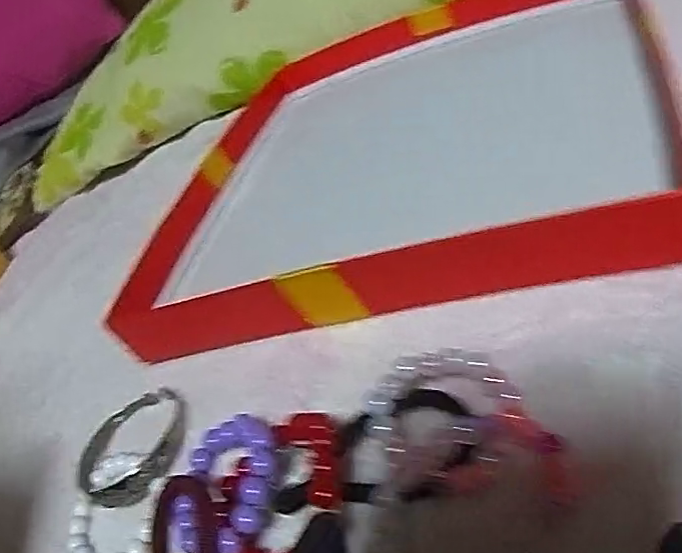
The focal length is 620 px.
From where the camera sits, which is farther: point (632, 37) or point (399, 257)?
point (632, 37)

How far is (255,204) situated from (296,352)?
0.447ft

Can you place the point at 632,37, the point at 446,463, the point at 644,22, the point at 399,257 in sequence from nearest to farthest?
the point at 446,463 → the point at 399,257 → the point at 644,22 → the point at 632,37

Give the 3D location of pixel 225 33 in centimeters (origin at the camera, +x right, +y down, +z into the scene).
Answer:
(-11.5, -22.3, 53.3)

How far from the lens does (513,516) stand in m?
0.149

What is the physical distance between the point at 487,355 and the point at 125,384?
20.2 centimetres

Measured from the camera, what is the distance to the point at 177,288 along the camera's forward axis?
0.328 metres

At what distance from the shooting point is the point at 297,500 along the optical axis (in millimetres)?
186

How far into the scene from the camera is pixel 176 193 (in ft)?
1.542

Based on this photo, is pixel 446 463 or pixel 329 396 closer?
pixel 446 463

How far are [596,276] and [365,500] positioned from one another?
105mm

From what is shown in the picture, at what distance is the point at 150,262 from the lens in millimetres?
327

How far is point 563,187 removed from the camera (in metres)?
0.230

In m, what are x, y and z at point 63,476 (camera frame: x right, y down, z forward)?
(-0.150, 0.095, 0.287)

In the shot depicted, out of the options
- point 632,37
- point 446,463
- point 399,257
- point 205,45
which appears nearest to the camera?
point 446,463

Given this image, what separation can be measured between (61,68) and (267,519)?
0.904 meters

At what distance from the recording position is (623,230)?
0.177m

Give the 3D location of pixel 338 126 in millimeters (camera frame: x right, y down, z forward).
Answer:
(-4, -93, 378)

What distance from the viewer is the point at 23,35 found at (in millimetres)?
833

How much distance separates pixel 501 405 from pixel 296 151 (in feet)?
0.824

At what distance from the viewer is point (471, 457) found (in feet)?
0.549

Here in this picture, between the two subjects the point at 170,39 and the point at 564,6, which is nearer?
the point at 564,6

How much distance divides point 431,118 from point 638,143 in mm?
122
